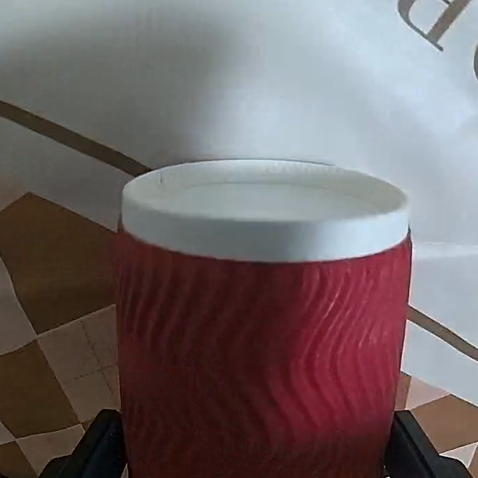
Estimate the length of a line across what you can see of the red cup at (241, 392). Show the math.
Actual size ~ 6.1 cm
Edges: (119, 392), (396, 392)
Size in the image = 396 - 119 = 277 px
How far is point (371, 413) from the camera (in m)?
0.085
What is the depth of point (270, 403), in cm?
7.5
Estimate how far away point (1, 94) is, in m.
0.100
